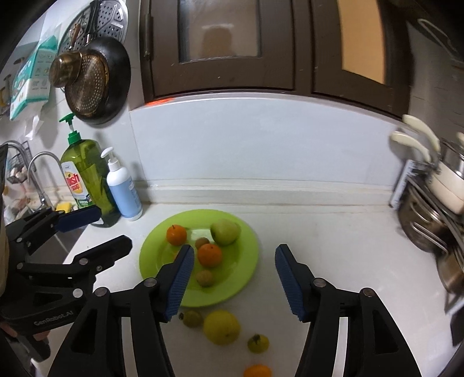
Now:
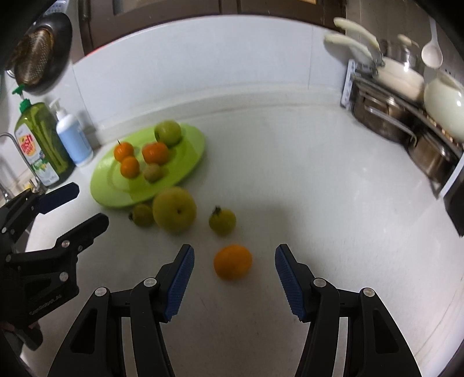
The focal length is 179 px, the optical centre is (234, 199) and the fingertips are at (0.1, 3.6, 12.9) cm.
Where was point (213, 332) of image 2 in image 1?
out of view
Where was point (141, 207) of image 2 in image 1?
[192, 314]
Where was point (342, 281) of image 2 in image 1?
out of view
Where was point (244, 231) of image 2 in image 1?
[274, 352]
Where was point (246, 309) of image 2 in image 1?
out of view
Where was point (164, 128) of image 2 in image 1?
[221, 229]
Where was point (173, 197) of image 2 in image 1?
[225, 325]
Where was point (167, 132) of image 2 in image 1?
[223, 233]
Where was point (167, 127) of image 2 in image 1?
[224, 229]
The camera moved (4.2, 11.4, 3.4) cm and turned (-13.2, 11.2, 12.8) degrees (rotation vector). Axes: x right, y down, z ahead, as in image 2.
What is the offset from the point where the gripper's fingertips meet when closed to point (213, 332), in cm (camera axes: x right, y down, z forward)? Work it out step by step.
Match in image 1: out of view, so can't triangulate
Estimated depth ≈ 12.8 cm
Right of the camera ≈ -1.9 cm
Down from the camera ≈ 12.0 cm
Offset = (right, down, depth) - fingertips = (-1.9, 12.0, 12.8) - (0.1, 3.6, 12.9) = (-2.0, 8.4, -0.1) cm
If I closed now, would that point be between the fingertips? no
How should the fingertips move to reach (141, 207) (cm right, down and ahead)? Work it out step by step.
Match in image 1: (192, 314)
Lens distortion: too large to triangulate
Estimated depth ≈ 19.4 cm
Right of the camera ≈ -11.1 cm
Down from the camera ≈ 0.9 cm
Offset = (right, down, depth) - fingertips = (-11.1, 0.9, 19.4) - (0.1, 3.6, 12.9) = (-11.2, -2.7, 6.5) cm
If I closed now, would that point be between the fingertips? no
